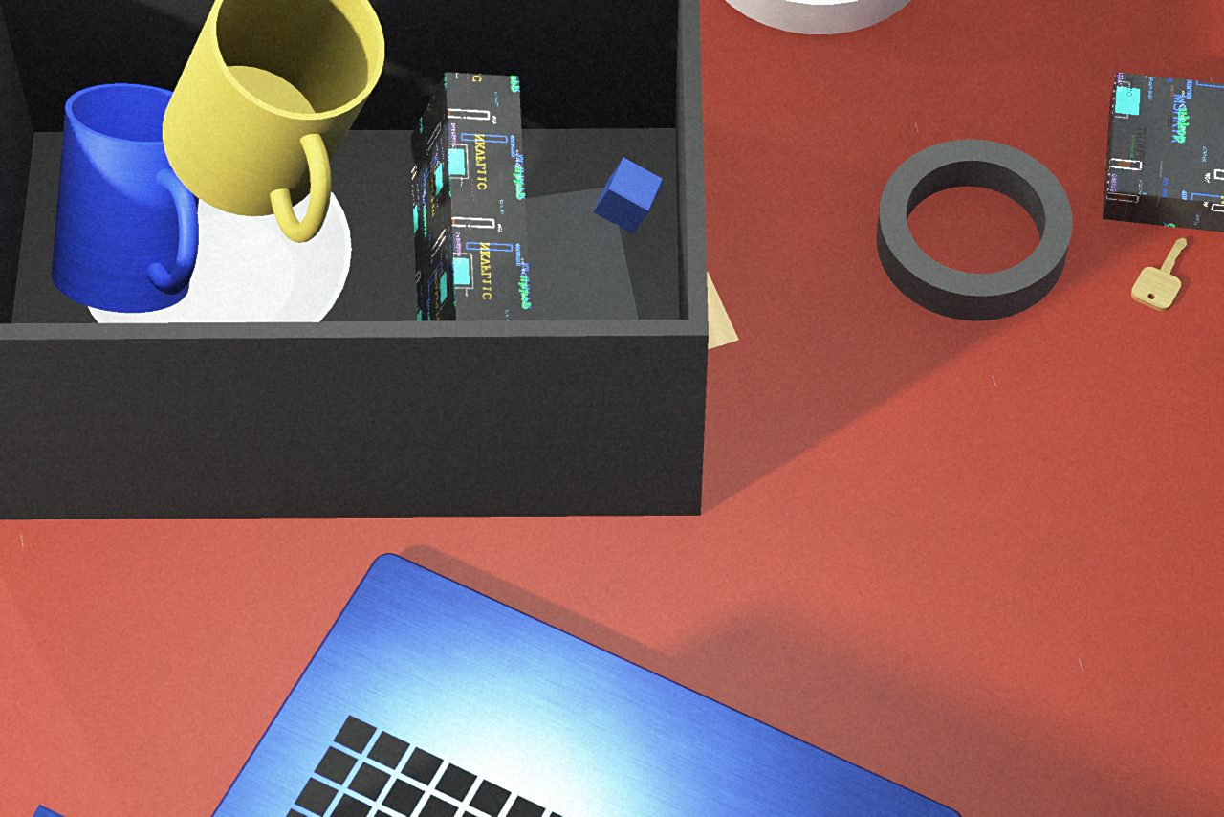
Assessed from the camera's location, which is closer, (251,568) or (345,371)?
(345,371)

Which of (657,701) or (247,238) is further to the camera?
(247,238)

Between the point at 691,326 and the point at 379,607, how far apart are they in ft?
0.761

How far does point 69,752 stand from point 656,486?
32.4 cm

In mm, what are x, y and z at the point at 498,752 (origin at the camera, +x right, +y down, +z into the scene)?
(-56, 170, 1506)

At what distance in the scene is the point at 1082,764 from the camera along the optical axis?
1515mm

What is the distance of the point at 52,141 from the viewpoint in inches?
67.68

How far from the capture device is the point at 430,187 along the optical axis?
5.250 feet

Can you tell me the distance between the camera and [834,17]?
1745 millimetres

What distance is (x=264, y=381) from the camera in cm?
148.0

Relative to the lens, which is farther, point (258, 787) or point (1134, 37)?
point (1134, 37)

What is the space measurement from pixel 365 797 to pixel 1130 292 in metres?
0.507

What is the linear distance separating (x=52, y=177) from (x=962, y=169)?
50.7 centimetres

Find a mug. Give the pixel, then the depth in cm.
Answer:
[285, 73], 157.8 cm

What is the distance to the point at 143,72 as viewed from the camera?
1.677 metres

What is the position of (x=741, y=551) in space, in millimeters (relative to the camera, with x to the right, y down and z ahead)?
(67, 74, 1580)

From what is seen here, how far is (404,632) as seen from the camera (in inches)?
60.70

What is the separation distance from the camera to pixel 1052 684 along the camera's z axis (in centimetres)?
153.9
